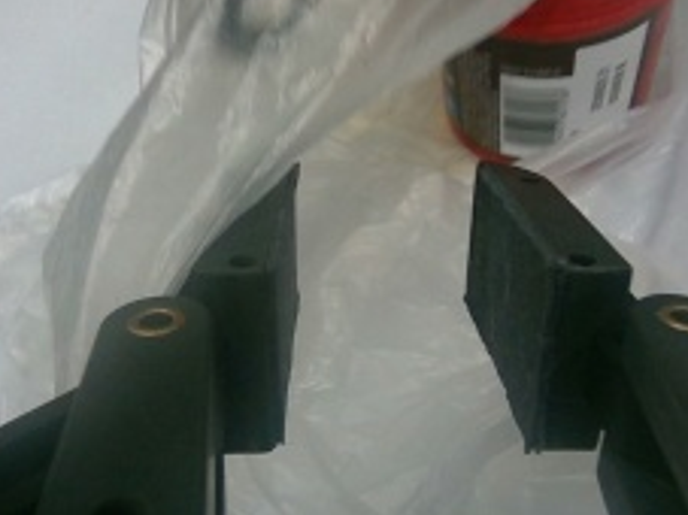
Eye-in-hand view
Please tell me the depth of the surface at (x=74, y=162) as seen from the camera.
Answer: 10.3 inches
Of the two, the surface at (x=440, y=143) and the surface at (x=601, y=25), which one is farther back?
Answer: the surface at (x=440, y=143)
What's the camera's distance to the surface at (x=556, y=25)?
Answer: 6.2 inches
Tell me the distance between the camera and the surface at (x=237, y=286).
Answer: 3.2 inches
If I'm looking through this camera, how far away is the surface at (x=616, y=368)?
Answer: 3.2 inches
